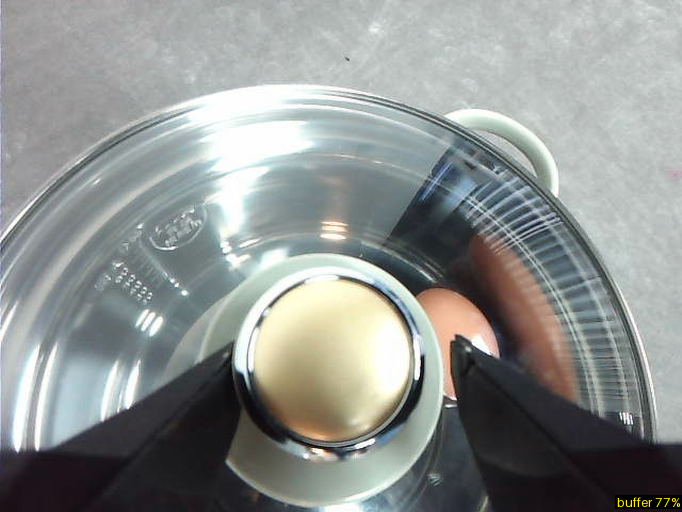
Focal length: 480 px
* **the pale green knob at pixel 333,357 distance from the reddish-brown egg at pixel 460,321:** 0.14 m
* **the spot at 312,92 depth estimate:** 0.21 m
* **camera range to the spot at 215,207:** 0.22 m
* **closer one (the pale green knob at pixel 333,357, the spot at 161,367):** The pale green knob at pixel 333,357
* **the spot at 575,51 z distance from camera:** 0.42 m
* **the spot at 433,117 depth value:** 0.21 m
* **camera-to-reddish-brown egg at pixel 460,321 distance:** 0.24 m
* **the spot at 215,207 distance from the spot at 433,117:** 0.10 m
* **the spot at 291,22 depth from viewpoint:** 0.40 m
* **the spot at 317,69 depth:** 0.38 m
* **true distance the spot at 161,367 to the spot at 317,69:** 0.26 m
